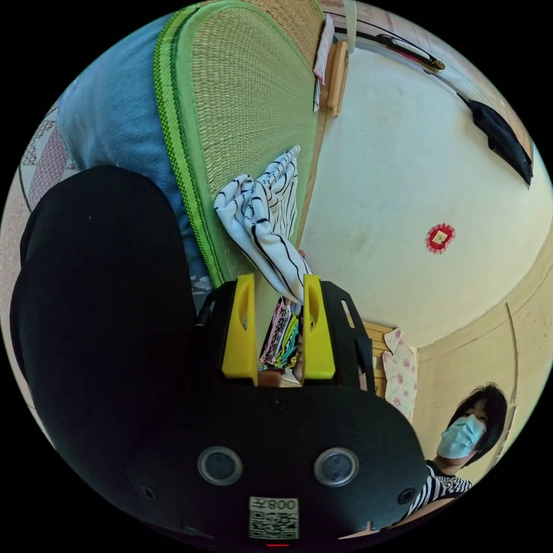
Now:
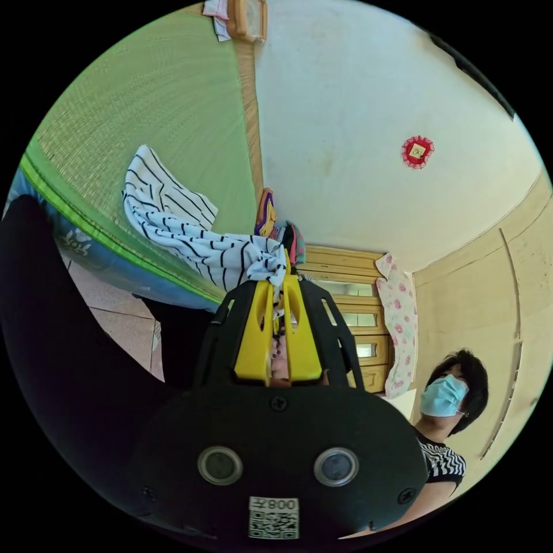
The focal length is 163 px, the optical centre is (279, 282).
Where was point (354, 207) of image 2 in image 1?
[375, 283]
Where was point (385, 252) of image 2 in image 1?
[395, 327]
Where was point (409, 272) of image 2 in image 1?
[414, 348]
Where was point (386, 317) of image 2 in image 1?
[387, 390]
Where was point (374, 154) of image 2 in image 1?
[402, 239]
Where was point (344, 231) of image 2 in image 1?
[360, 303]
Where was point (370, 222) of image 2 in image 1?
[386, 297]
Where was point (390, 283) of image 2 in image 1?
[395, 357]
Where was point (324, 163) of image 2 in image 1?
[358, 240]
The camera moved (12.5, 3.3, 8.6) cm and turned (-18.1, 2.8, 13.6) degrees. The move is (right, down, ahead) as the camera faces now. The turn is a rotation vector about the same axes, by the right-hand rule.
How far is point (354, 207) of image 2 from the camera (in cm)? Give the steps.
Same point in image 1: (375, 283)
Lens distortion: too large to triangulate
Depth by eye ~ 146.1 cm
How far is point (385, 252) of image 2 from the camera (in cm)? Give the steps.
Same point in image 1: (395, 327)
Lens distortion: too large to triangulate
Depth by eye ~ 225.5 cm
